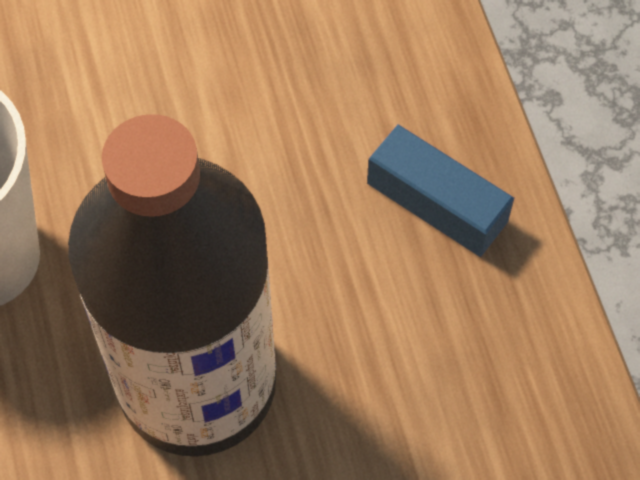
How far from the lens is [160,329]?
19.06 inches

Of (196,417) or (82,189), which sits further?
(82,189)

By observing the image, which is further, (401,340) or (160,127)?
(401,340)

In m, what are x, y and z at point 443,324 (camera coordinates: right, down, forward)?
(0.055, 0.038, 0.635)

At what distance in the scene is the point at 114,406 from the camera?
618 mm

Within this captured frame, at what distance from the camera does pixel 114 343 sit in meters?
0.511

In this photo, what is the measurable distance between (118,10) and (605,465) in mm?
324

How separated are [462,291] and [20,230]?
0.198 meters

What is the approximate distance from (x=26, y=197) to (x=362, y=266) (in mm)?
157

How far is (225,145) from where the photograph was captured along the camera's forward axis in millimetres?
676

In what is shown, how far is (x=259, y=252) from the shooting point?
0.495m

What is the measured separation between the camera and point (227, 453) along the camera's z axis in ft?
1.996

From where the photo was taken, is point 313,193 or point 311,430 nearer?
point 311,430

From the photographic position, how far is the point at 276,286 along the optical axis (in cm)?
64.3

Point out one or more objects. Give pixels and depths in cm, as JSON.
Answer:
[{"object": "block", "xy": [439, 190], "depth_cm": 63.6}]

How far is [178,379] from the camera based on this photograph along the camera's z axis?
20.68 inches

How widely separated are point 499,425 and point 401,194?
11.5cm

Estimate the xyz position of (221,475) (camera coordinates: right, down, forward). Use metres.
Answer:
(-0.042, 0.100, 0.604)
